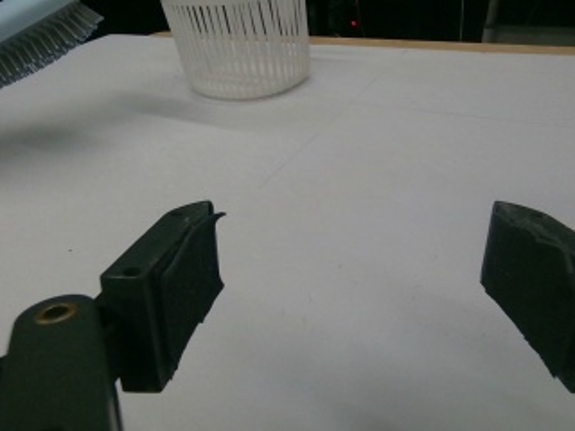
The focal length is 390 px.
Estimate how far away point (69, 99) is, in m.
0.42
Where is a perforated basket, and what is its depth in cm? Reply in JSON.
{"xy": [241, 38], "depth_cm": 31.9}
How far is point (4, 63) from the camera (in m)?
0.28
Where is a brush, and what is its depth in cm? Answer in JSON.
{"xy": [24, 31], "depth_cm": 27.5}
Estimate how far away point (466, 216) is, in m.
0.20
